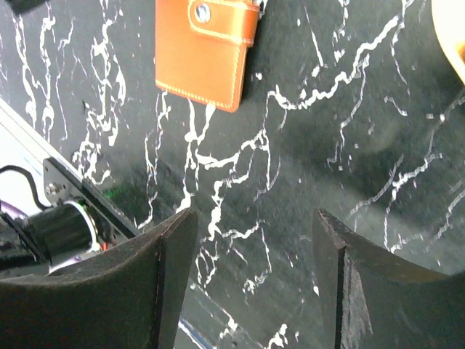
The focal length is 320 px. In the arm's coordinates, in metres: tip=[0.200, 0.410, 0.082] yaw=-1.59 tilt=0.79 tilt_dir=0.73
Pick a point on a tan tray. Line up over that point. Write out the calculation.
Tan tray: pixel (461, 16)
Spot straight below the gripper: (311, 179)
Offset right in the image ~ 0.068 m
Offset up in the image ~ 0.087 m
Image right, in the arm's axes = (cos(yaw), sin(yaw)) = (cos(-1.59), sin(-1.59)) = (-0.019, -1.000)
Image up, in the arm's axes = (-sin(yaw), cos(yaw)) = (1.000, -0.019)
Move = offset right * image right + offset up * image up = 0.068 * (-0.019, -1.000) + 0.087 * (1.000, -0.019) = (0.086, -0.070) m
Target = tip + move = (0.200, 0.410) + (0.086, -0.070) = (0.286, 0.340) m
Length of the move = sqrt(0.086**2 + (-0.070)**2) = 0.111 m
Already lined up (within 0.02 m)? 0.111 >= 0.02, so no
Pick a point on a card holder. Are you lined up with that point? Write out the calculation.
Card holder: pixel (205, 28)
Spot straight below the gripper: (311, 179)
Offset right in the image ~ -0.057 m
Offset up in the image ~ 0.088 m
Image right, in the arm's axes = (cos(yaw), sin(yaw)) = (cos(-1.59), sin(-1.59)) = (-0.019, -1.000)
Image up, in the arm's axes = (-sin(yaw), cos(yaw)) = (1.000, -0.019)
Move = offset right * image right + offset up * image up = -0.057 * (-0.019, -1.000) + 0.088 * (1.000, -0.019) = (0.089, 0.055) m
Target = tip + move = (0.200, 0.410) + (0.089, 0.055) = (0.289, 0.465) m
Length of the move = sqrt(0.089**2 + 0.055**2) = 0.105 m
Lined up (within 0.02 m)? 0.105 >= 0.02, so no
